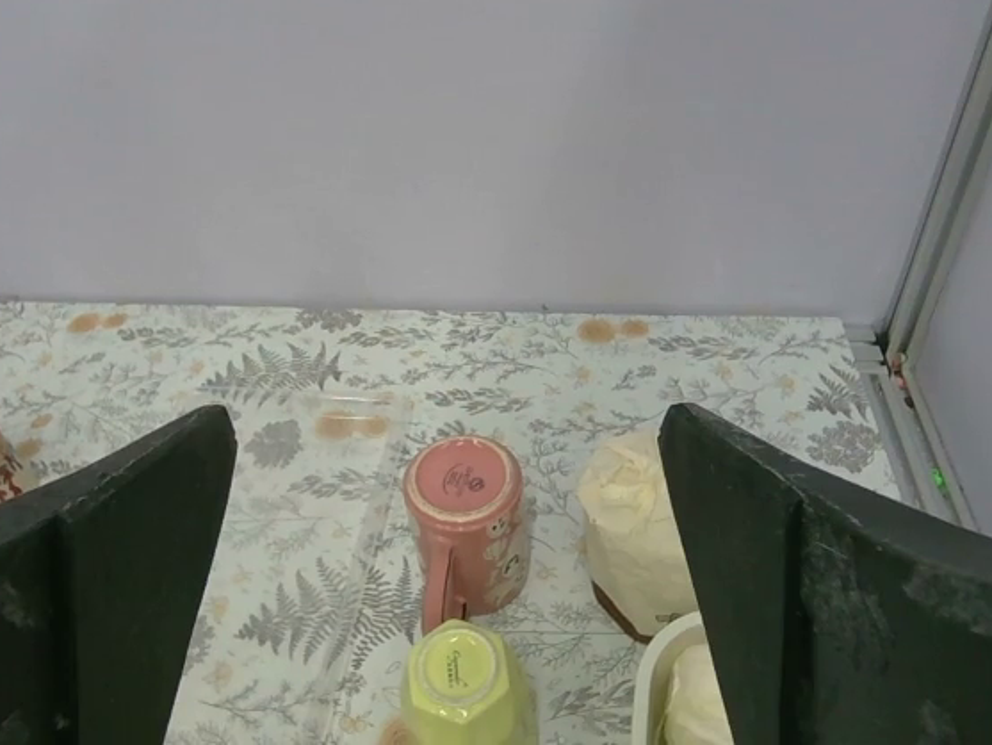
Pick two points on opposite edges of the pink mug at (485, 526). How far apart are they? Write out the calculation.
Actual size ~ 7.8 cm
Endpoints: (416, 536), (526, 521)
Size in the image = sqrt((526 - 416)**2 + (536 - 521)**2) = 111 px
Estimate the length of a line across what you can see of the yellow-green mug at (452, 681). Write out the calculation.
Actual size ~ 7.3 cm
Endpoints: (405, 681), (528, 681)
Size in the image = 528 - 405 = 123 px
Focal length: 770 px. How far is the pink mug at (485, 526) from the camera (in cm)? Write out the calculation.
Depth = focal length * actual size / size in the image = 770 * 7.8 / 111 = 54.1 cm
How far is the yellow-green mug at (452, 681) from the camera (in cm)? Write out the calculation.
Depth = focal length * actual size / size in the image = 770 * 7.3 / 123 = 45.7 cm
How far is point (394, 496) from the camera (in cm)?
68.7
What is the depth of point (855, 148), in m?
0.69
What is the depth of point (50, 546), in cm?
8.4
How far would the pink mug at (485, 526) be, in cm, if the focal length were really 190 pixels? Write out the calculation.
Depth = focal length * actual size / size in the image = 190 * 7.8 / 111 = 13.4 cm
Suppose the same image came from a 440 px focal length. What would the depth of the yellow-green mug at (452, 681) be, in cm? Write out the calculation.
Depth = focal length * actual size / size in the image = 440 * 7.3 / 123 = 26.1 cm
